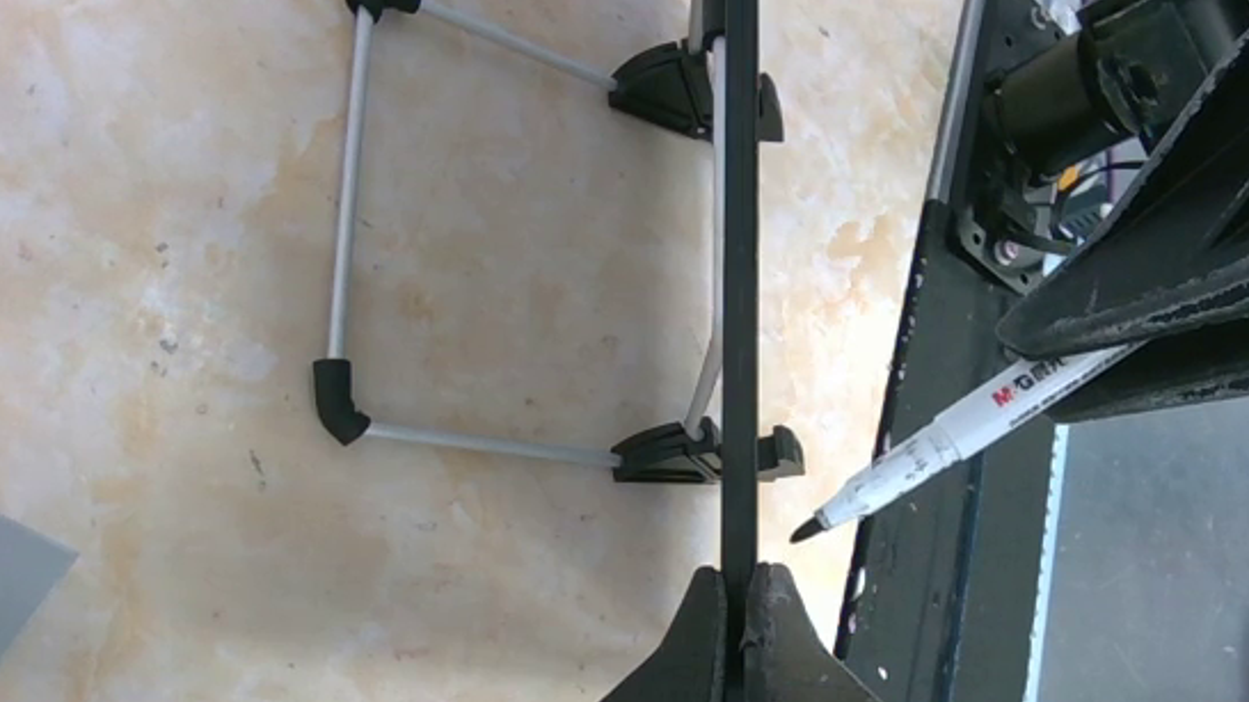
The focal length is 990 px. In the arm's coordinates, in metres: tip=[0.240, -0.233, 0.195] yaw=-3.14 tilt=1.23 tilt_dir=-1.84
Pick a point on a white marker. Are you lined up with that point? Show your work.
White marker: pixel (1032, 383)
Spot straight below the gripper: (375, 659)
Offset right in the image ~ 0.056 m
Offset up in the image ~ 0.041 m
Image right, in the arm's axes = (cos(yaw), sin(yaw)) = (cos(-3.14), sin(-3.14)) = (-1.000, -0.002)
Image up, in the arm's axes = (-sin(yaw), cos(yaw)) = (0.002, -1.000)
Move = offset right * image right + offset up * image up = 0.056 * (-1.000, -0.002) + 0.041 * (0.002, -1.000) = (-0.056, -0.041) m
Target = tip + move = (0.240, -0.233) + (-0.056, -0.041) = (0.184, -0.274) m
Distance to move = sqrt((-0.056)**2 + (-0.041)**2) = 0.069 m
Lined up (within 0.02 m)? 0.069 >= 0.02, so no
